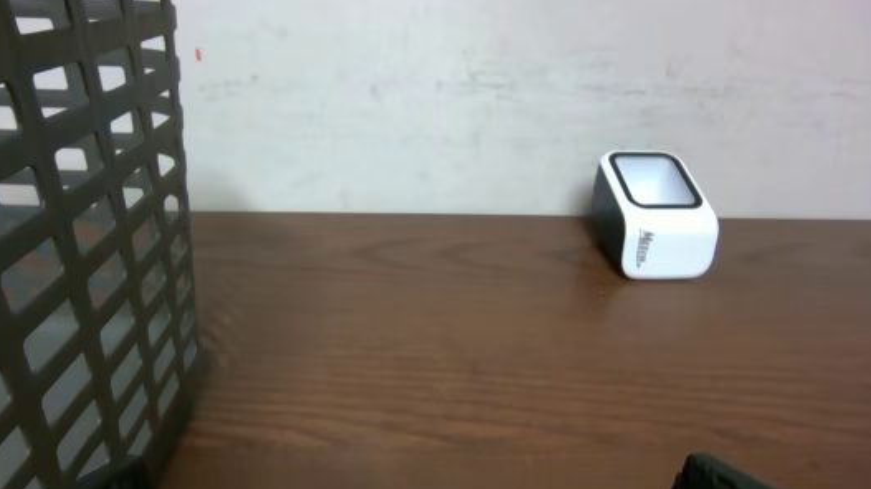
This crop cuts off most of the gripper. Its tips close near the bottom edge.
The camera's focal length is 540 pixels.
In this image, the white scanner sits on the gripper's right.
